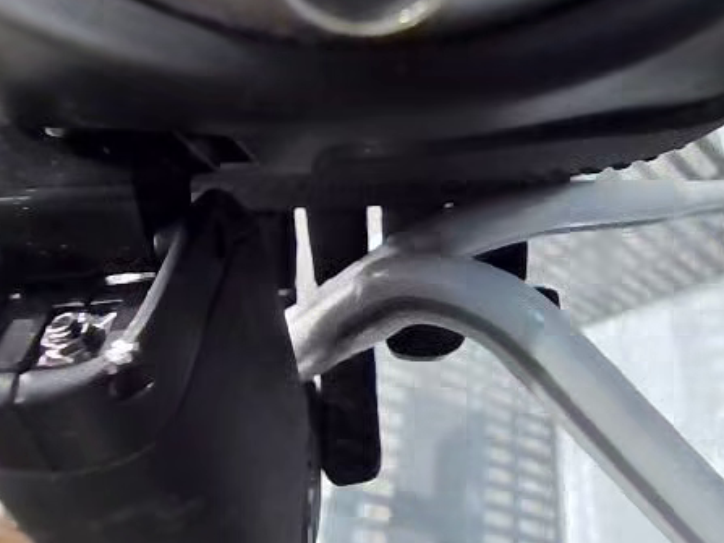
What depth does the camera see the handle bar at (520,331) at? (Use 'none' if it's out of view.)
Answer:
0.089 m
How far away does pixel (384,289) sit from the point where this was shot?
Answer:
0.094 m
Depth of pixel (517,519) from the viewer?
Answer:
0.313 m
